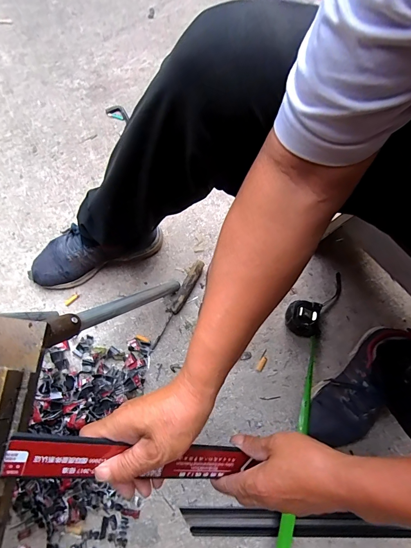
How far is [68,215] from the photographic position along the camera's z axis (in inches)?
28.70

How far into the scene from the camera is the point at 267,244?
302mm

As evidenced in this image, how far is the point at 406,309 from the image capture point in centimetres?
73.9

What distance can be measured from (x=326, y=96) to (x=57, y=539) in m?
0.736

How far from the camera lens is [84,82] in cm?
85.6

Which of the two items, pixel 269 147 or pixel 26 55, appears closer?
pixel 269 147

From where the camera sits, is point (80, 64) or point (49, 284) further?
point (80, 64)

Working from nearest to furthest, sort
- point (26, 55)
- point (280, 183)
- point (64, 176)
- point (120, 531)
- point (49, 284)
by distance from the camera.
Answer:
point (280, 183)
point (120, 531)
point (49, 284)
point (64, 176)
point (26, 55)

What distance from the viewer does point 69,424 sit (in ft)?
1.787

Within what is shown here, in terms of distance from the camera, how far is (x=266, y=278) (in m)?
0.307

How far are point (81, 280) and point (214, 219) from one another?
1.081 feet

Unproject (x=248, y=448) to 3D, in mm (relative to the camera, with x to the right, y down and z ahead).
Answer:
(53, 217, 376)

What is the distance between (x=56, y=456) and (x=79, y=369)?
364 millimetres

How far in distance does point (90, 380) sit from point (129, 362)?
3.27 inches

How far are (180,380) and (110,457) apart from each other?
0.104 meters

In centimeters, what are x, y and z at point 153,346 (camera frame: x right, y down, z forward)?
(-10.9, 15.6, 64.4)

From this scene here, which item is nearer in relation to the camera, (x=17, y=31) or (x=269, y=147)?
(x=269, y=147)

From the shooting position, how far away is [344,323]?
2.330 ft

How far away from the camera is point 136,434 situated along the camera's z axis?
287 mm

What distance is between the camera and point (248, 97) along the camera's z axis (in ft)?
0.910

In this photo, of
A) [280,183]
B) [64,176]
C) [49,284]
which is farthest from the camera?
[64,176]

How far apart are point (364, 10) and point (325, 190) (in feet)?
0.396

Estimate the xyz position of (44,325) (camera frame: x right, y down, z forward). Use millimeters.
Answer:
(-177, 59, 330)
